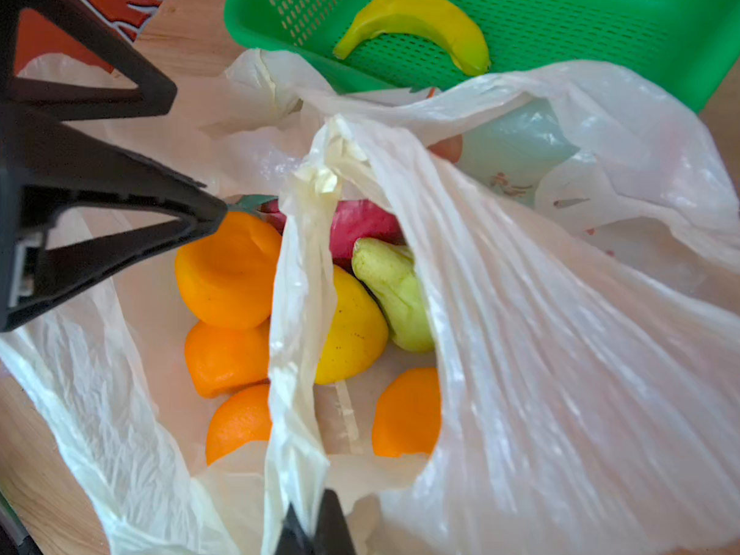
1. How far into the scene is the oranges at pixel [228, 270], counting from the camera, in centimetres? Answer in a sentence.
In this image, the depth of the oranges at pixel [228, 270] is roughly 23.9 centimetres.
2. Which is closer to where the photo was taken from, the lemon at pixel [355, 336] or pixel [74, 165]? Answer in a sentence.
Of the lemon at pixel [355, 336] and pixel [74, 165], the shallower in depth is pixel [74, 165].
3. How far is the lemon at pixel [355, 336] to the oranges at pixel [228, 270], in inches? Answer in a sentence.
Taking depth into account, the lemon at pixel [355, 336] and the oranges at pixel [228, 270] are 3.4 inches apart.
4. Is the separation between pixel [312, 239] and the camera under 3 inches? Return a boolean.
False
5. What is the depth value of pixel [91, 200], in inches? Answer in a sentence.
The camera sees pixel [91, 200] at a depth of 4.0 inches.
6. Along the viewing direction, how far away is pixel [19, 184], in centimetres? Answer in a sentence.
The depth of pixel [19, 184] is 8.1 centimetres.
